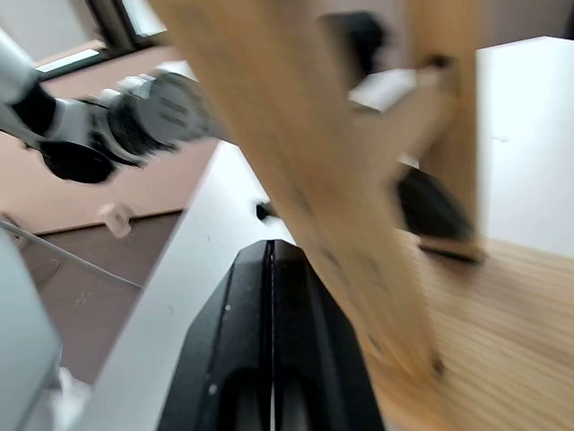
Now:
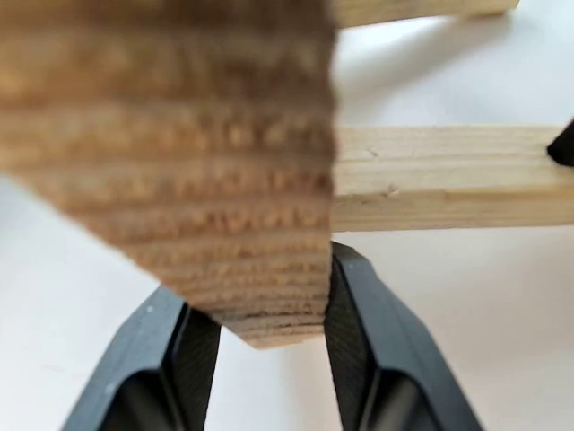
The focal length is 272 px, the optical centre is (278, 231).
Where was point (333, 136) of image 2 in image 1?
moved
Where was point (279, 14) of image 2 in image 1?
moved
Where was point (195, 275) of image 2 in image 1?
moved
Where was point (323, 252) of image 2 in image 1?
moved
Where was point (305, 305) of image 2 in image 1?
moved
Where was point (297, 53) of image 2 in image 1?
moved
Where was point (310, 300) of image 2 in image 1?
moved
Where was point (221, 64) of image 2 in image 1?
moved
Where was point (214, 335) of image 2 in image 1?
on the gripper
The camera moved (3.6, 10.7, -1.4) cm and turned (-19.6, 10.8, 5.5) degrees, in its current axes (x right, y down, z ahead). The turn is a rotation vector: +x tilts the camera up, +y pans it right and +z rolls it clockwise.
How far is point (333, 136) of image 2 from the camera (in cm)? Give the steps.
In image 1: it moved, so can't triangulate
Depth by eye: about 4.7 cm
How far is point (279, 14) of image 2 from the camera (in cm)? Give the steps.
In image 1: it moved, so can't triangulate
Depth by eye: about 3.6 cm
